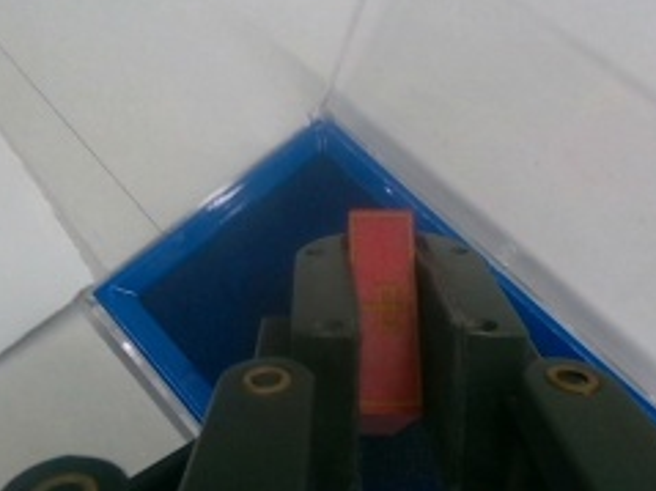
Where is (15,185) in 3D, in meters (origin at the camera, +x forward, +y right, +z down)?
(0.184, -0.097, -0.019)

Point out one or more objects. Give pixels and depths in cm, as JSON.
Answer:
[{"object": "small flat block", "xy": [385, 316], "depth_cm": 9.4}]

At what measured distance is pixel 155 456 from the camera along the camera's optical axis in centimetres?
15.2

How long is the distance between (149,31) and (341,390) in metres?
0.177

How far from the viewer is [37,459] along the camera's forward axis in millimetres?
152

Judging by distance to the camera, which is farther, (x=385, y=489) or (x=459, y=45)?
(x=459, y=45)

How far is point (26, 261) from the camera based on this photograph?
17.3 cm

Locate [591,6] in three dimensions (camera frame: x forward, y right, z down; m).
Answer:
(0.218, 0.097, -0.088)

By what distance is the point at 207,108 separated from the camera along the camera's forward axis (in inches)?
7.82

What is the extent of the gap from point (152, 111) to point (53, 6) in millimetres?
62

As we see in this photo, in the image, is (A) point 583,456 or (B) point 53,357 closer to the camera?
(A) point 583,456

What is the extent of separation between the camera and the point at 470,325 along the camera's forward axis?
3.02 inches

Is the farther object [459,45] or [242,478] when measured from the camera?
[459,45]

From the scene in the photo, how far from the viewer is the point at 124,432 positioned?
0.155m

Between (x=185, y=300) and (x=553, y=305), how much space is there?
103 millimetres

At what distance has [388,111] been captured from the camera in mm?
198

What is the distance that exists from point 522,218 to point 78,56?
159 mm

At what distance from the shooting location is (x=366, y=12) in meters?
0.217
